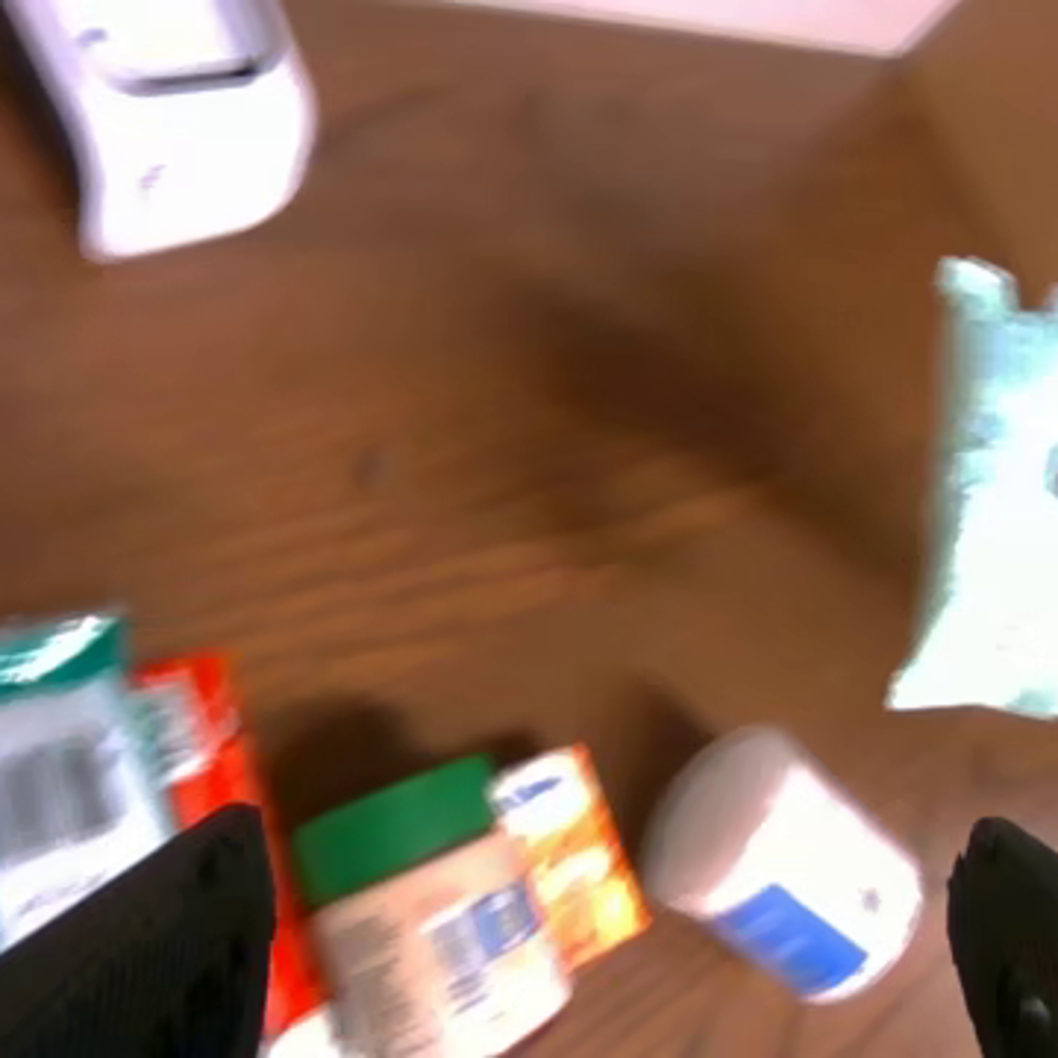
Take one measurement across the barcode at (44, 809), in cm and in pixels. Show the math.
Actual size: about 2.9 cm
Edges: (29, 751), (55, 848)
Size in the image = sqrt((55 - 29)^2 + (848 - 751)^2) = 100 px
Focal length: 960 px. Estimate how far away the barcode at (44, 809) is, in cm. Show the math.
Distance from the camera = focal length * actual size / size in the image = 960 * 2.9 / 100 = 27.8 cm
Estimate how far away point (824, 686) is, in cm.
51.1
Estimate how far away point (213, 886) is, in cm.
8.1
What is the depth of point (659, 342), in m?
0.550
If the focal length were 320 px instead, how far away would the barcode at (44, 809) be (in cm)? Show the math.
Distance from the camera = focal length * actual size / size in the image = 320 * 2.9 / 100 = 9.3 cm
